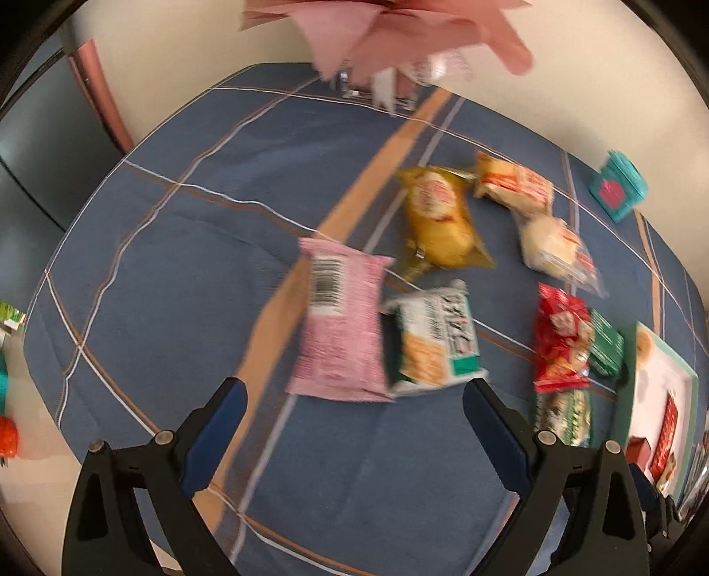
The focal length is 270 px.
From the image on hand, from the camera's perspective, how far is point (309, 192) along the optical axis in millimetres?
230

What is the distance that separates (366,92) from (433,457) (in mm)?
428

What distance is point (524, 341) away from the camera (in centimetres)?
18.7

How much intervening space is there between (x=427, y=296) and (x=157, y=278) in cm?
22.5

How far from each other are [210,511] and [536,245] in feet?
1.059

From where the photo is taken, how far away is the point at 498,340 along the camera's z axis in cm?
18.7

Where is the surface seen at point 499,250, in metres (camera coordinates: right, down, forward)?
(0.131, -0.049, 0.216)

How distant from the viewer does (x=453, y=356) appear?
0.516ft

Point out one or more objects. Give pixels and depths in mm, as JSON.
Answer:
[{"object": "green-white cracker pack", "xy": [431, 344], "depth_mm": 160}, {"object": "pink pack", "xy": [338, 328], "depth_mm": 154}]

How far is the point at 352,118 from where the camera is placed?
280 millimetres

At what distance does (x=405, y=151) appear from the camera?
255 millimetres

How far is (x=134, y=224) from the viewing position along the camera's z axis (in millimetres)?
219

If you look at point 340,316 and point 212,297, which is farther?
point 212,297

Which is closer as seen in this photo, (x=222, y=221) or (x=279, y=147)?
(x=222, y=221)

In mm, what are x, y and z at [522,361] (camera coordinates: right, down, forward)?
(133, 45, 181)

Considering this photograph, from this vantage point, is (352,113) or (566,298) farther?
(352,113)

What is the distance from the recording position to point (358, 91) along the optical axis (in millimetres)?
299

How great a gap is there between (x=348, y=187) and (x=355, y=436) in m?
0.205
